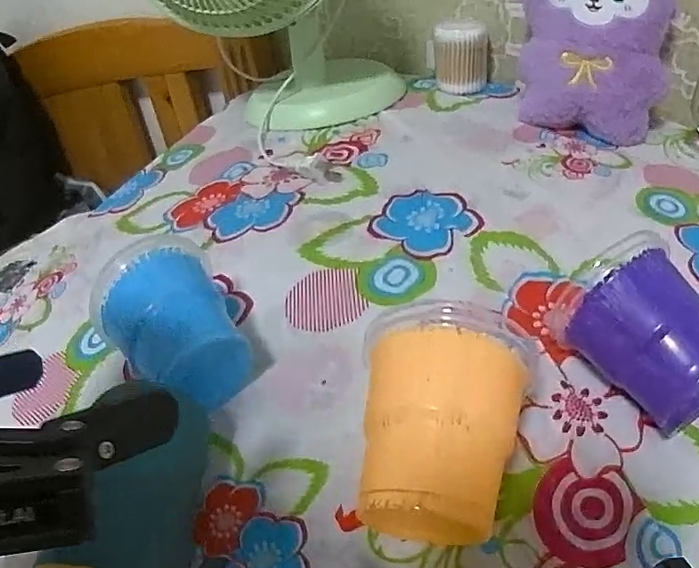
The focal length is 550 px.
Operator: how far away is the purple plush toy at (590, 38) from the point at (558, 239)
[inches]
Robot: 8.1 inches
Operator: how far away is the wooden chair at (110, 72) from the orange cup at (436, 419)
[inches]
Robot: 33.4 inches
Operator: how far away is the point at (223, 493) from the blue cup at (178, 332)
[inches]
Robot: 3.1 inches
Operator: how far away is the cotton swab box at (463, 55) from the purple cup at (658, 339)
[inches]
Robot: 16.4 inches
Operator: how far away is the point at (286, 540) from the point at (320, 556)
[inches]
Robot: 0.7 inches
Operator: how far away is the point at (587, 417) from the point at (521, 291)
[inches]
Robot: 3.8 inches
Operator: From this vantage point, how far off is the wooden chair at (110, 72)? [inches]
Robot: 31.4 inches
